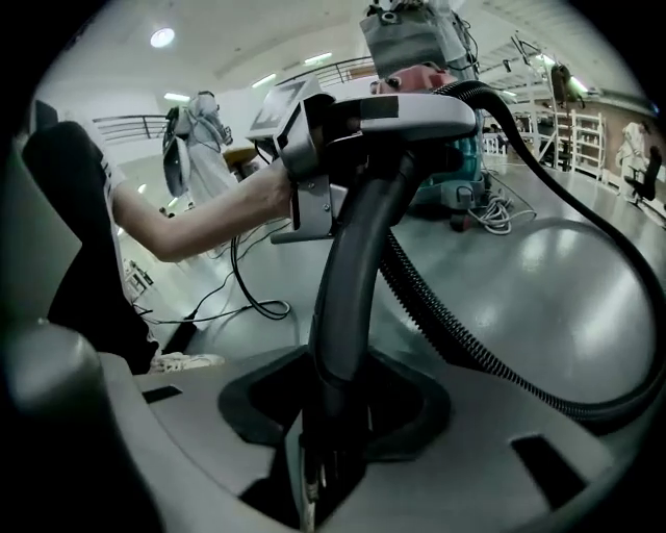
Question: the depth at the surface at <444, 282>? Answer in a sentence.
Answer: The surface at <444, 282> appears at a camera distance of 24.7 cm.

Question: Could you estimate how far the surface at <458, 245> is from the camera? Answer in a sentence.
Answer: The scene depth at the surface at <458, 245> is 30.5 cm.

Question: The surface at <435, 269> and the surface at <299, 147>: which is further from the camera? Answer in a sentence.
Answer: Between the surface at <435, 269> and the surface at <299, 147>, the more distant from the lens is the surface at <435, 269>.

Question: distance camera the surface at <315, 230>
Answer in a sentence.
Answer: From where the picture was taken, the surface at <315, 230> is about 13.0 cm away.

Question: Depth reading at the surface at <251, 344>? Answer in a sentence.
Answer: Looking through the camera, the surface at <251, 344> is about 26.7 cm away.

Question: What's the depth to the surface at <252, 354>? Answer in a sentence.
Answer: Relative to the camera, the surface at <252, 354> sits at a depth of 24.8 cm.

